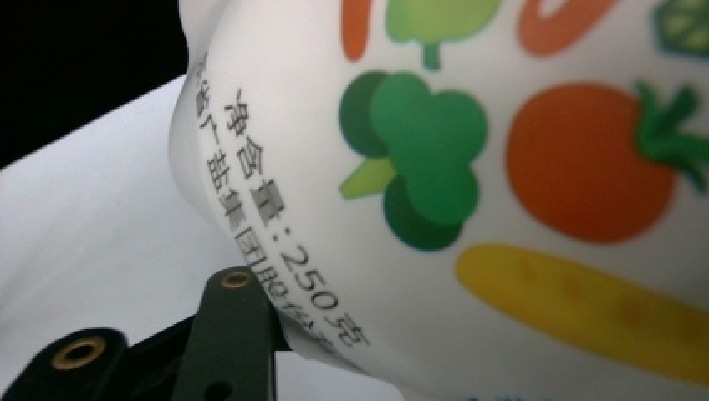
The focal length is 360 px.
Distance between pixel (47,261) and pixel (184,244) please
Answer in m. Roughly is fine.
approximately 0.10 metres

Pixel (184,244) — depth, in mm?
approximately 206 millimetres

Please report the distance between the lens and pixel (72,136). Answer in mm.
approximately 331 millimetres

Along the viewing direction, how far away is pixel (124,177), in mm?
approximately 266 millimetres

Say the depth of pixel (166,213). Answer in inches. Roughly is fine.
approximately 9 inches

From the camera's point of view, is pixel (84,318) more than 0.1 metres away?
yes

